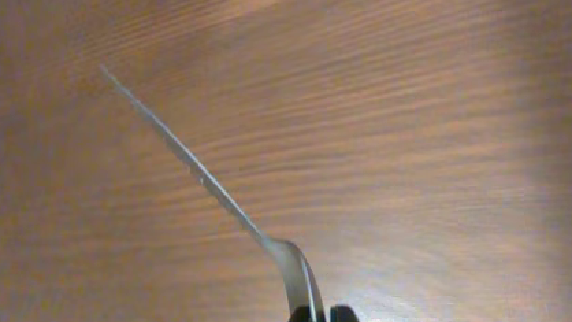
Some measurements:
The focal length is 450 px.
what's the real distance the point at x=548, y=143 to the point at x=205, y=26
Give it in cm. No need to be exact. approximately 16 cm
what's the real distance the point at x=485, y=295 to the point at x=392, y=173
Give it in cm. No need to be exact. approximately 7 cm
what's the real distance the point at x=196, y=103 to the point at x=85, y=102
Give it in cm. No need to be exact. approximately 8 cm
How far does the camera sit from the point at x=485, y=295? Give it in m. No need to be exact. approximately 0.19 m
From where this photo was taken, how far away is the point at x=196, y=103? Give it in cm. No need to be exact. approximately 24 cm
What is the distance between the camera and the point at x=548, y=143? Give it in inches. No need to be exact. approximately 6 in
